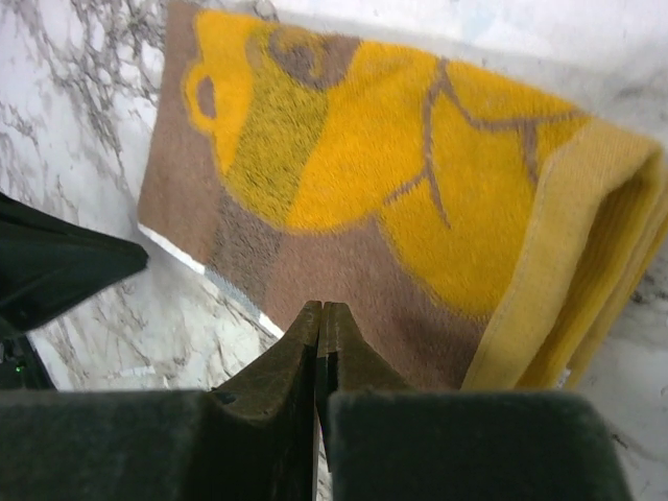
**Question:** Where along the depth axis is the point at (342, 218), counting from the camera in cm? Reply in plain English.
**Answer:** It's about 17.6 centimeters away.

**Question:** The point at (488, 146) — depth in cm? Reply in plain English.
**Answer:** It's roughly 13.4 centimeters from the lens.

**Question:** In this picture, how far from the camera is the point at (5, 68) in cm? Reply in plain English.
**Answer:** 51.0 centimeters or so.

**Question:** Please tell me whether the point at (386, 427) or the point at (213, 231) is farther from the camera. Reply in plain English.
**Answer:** The farther one is the point at (213, 231).

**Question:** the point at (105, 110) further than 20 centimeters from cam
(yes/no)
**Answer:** Yes.

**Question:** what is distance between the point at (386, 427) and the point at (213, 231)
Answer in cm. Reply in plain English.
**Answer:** approx 21.4 centimeters

